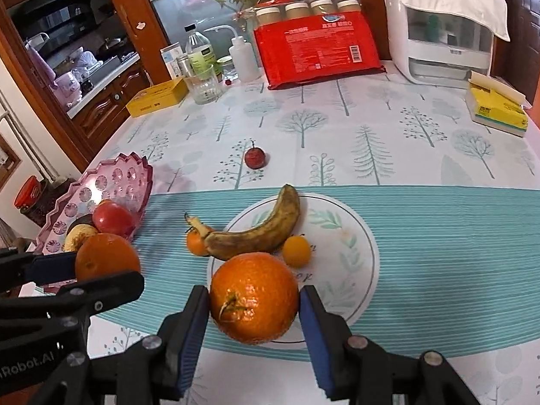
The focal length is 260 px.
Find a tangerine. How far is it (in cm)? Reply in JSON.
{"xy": [253, 291], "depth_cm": 10.8}
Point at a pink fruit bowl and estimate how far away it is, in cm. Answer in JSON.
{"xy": [122, 180], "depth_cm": 43.5}
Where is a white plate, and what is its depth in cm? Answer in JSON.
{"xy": [342, 269], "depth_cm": 27.6}
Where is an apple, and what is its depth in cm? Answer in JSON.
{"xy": [253, 159], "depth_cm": 39.4}
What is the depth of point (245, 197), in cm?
37.8
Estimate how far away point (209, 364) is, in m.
0.248
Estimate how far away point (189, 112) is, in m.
0.607
